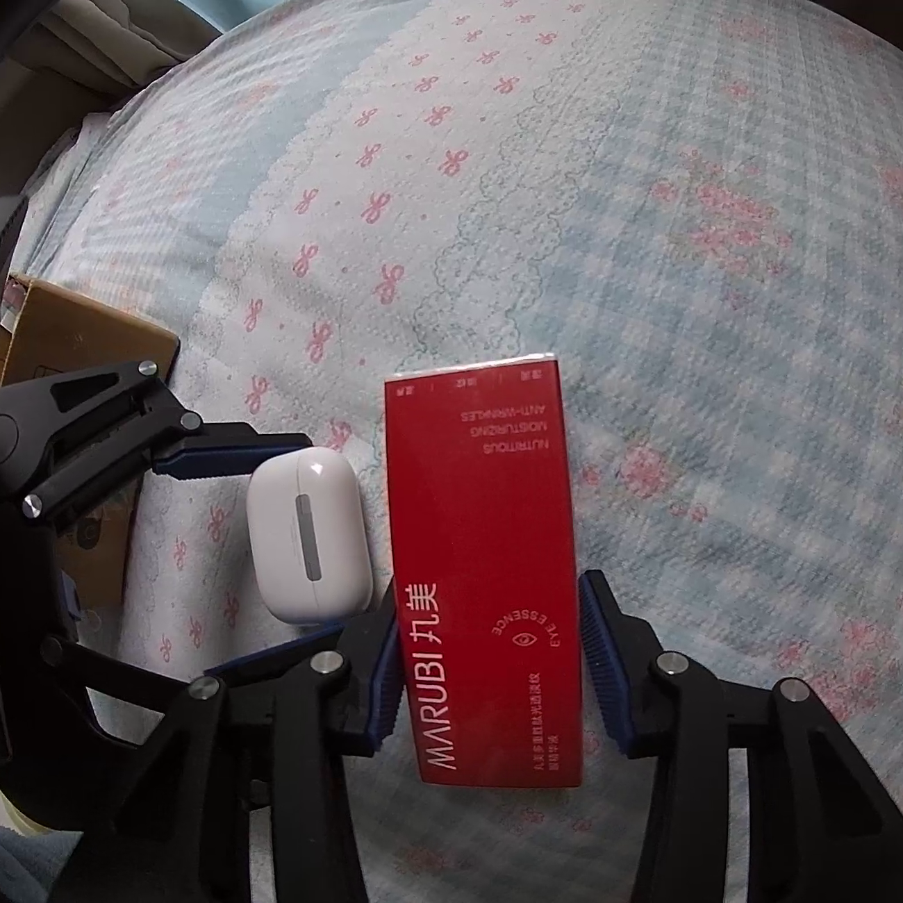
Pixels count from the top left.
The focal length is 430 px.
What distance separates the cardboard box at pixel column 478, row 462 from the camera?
It's roughly 9.3 cm from the lens.

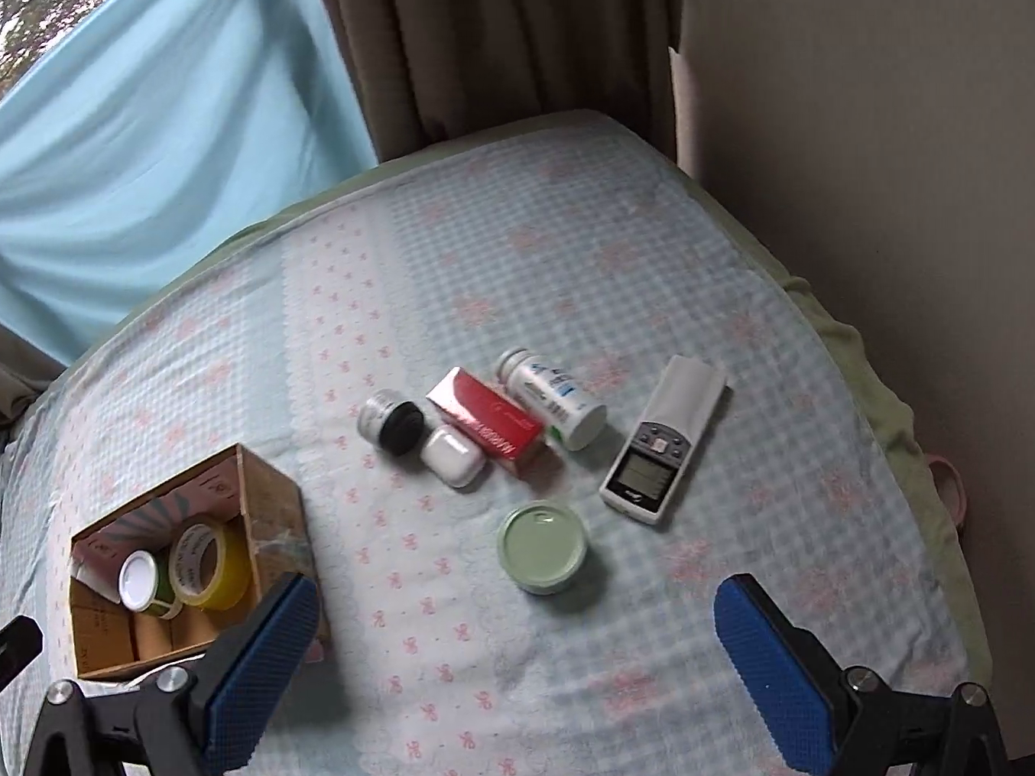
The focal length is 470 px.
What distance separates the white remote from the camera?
It's roughly 37.9 cm from the lens.

